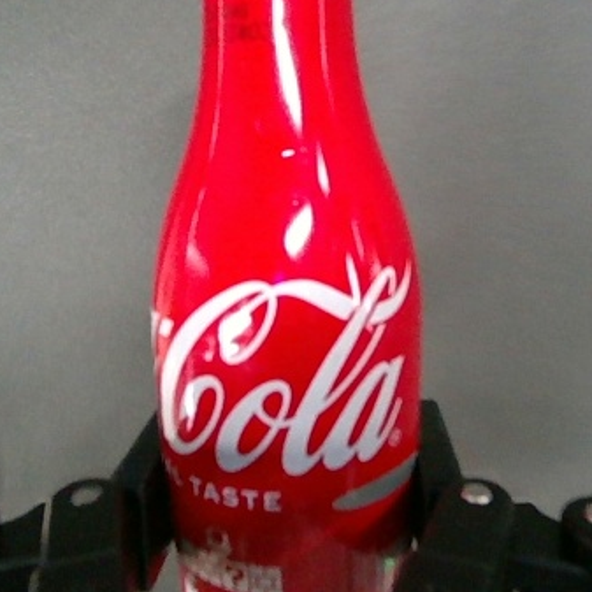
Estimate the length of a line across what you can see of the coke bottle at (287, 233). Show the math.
Real span ≈ 4.2 cm
Edge pixels: (162, 233), (408, 233)
Span in the image = 408 - 162 = 246 px
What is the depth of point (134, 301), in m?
0.24
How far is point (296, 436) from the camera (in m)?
0.10
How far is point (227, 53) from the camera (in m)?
0.11
